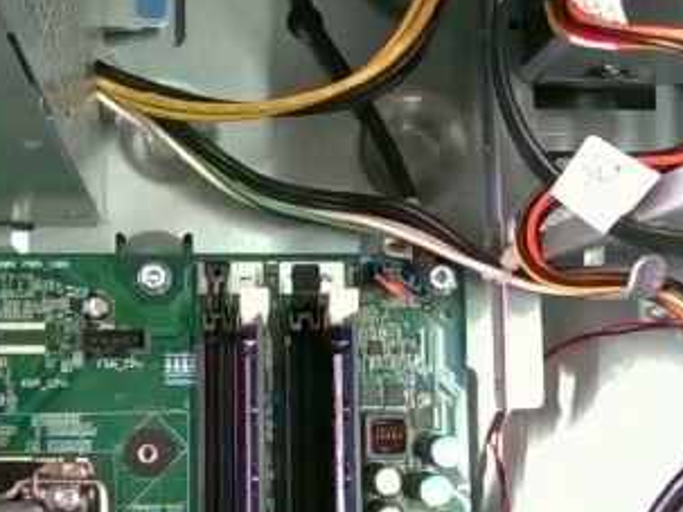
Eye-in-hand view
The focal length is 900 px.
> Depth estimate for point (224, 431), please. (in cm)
About 21.4 centimetres
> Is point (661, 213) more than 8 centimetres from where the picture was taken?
Yes
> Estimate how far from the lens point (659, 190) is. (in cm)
About 16.6 centimetres
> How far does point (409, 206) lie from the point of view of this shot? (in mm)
About 230 millimetres
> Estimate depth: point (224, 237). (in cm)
About 23.5 centimetres
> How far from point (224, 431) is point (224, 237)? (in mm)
About 52 millimetres
